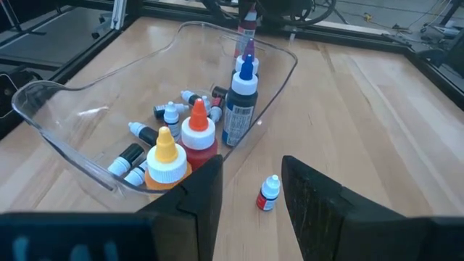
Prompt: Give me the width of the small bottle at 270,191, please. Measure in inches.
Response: around 0.7 in

